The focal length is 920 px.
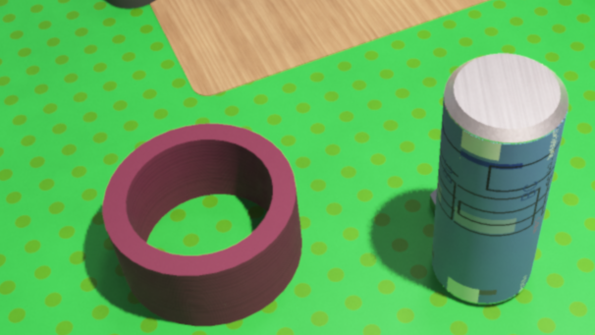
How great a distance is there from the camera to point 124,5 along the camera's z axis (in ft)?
2.129

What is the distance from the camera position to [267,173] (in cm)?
49.0

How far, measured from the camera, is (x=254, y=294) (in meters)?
0.472

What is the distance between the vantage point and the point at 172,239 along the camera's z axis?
0.520 metres

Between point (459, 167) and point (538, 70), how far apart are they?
54 millimetres

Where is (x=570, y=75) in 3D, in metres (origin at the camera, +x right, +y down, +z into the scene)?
(0.173, -0.059, 0.581)

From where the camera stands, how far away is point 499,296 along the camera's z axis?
0.468 m

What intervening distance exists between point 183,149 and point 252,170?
39mm

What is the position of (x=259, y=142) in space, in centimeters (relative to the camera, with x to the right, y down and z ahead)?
(-2.0, -1.3, 49.8)

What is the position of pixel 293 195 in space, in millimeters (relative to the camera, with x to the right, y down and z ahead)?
(-2, 15, 473)

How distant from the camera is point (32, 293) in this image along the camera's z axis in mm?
504

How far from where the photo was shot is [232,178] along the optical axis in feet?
1.722

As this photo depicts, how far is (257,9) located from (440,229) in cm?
25.3

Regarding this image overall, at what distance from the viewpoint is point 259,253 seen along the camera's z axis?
452 millimetres

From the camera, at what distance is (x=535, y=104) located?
38.5 centimetres
